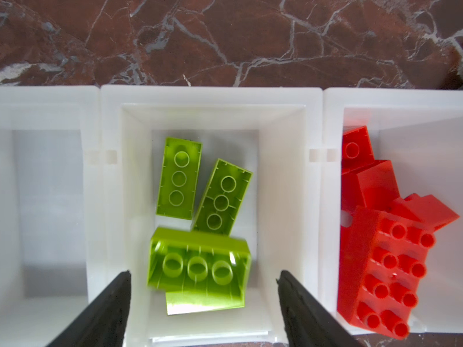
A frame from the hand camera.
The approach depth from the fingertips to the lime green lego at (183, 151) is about 9.5cm.
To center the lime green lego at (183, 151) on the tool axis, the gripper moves 1.6cm left and 2.9cm up.
